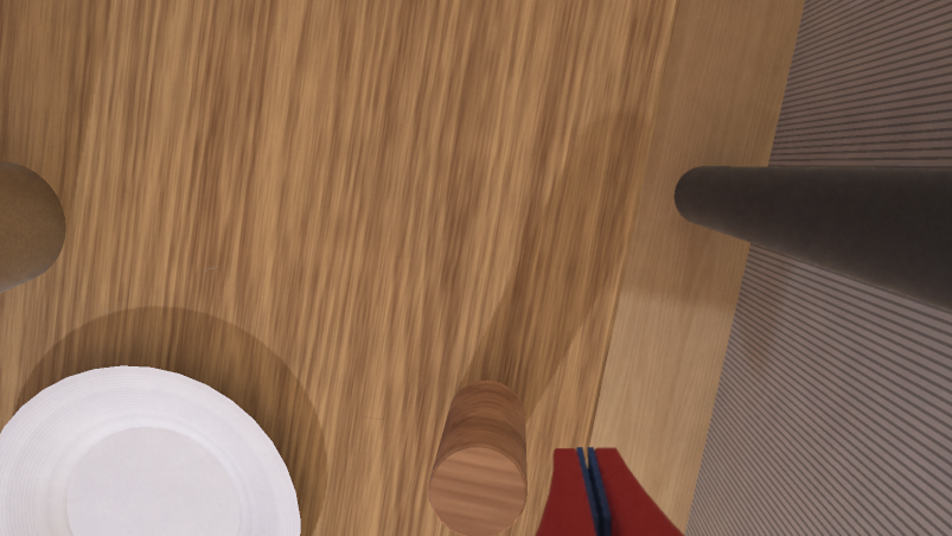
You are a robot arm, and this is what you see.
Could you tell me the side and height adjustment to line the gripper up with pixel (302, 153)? 10.5cm left; 5.9cm up
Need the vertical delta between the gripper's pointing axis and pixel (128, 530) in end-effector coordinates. 11.1cm down
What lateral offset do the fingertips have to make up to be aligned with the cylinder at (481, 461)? 2.5cm left
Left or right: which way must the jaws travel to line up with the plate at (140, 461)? left
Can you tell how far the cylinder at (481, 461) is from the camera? around 23.6cm
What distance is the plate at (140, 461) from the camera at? around 31.1cm
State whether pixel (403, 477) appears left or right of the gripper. left
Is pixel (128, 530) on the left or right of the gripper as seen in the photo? left
